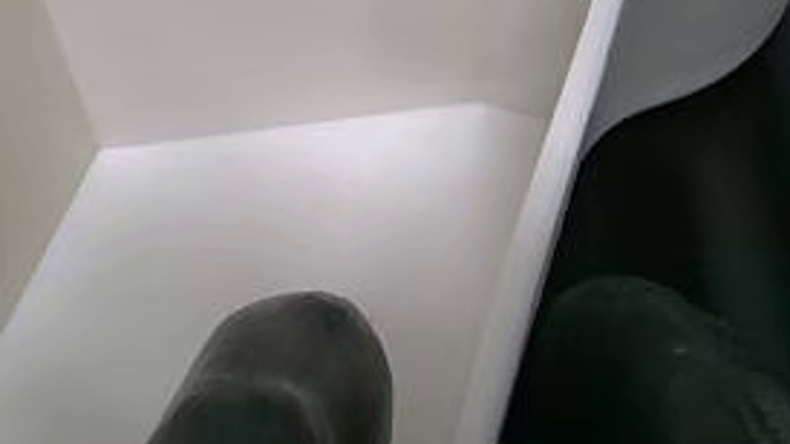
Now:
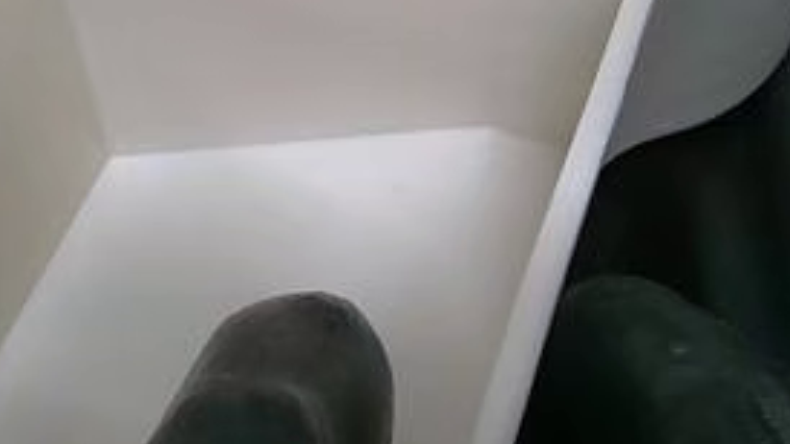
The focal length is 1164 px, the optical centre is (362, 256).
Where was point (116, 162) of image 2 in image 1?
[105, 156]
